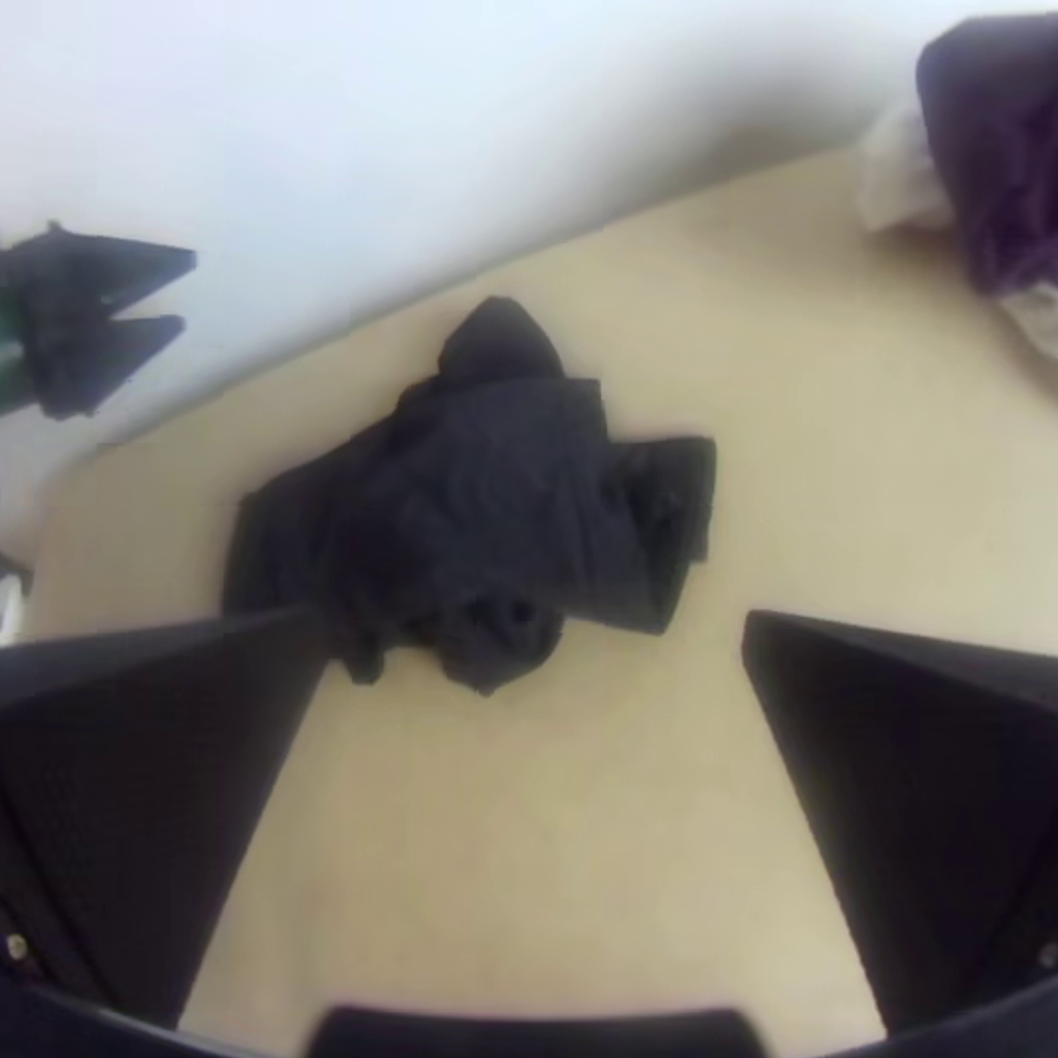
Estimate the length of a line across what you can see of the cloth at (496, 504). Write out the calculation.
Physical size ≈ 23.0 cm
Opposite edges: (371, 681), (585, 379)
Apparent size = √((585 − 371)² + (681 − 379)²) = 370 px
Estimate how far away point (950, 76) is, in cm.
28.5
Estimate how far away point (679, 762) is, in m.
0.30
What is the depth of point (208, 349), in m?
0.79
